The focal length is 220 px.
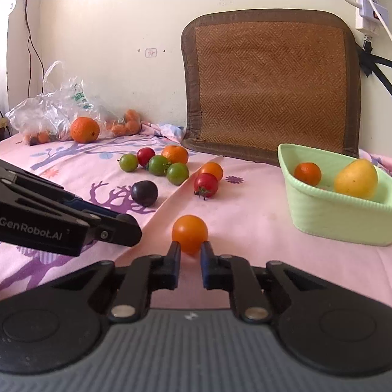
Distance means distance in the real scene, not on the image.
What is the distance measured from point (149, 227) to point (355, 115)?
444mm

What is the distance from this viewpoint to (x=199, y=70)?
460 mm

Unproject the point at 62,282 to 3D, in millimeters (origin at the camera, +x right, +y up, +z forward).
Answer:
(-49, -32, 68)

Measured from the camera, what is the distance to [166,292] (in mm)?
145

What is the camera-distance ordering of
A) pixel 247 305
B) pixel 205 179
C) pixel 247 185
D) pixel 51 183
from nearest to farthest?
pixel 247 305 → pixel 51 183 → pixel 205 179 → pixel 247 185

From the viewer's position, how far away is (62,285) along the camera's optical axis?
0.07 m

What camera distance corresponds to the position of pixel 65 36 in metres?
0.54

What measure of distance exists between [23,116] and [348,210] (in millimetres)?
698

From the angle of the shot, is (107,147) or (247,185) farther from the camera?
(107,147)

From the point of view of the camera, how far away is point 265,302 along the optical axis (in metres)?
0.06

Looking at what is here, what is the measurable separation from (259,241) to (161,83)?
481 millimetres

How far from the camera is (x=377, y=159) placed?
1.223 feet

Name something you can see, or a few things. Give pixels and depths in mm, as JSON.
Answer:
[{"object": "orange tomato", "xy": [189, 232], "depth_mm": 155}, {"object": "yellow fruit", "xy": [357, 178], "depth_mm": 219}, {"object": "small orange", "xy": [307, 173], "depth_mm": 278}, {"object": "plastic bag", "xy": [53, 111], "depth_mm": 493}, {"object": "brown woven mat", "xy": [270, 84], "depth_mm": 408}, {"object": "tangerine", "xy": [175, 154], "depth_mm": 327}]

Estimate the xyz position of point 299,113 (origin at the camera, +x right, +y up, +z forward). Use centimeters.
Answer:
(21.3, 16.8, 40.5)

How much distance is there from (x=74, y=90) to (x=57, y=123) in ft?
0.36

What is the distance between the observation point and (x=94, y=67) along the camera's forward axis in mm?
560

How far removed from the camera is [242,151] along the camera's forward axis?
16.61 inches

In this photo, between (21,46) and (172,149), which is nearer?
(172,149)
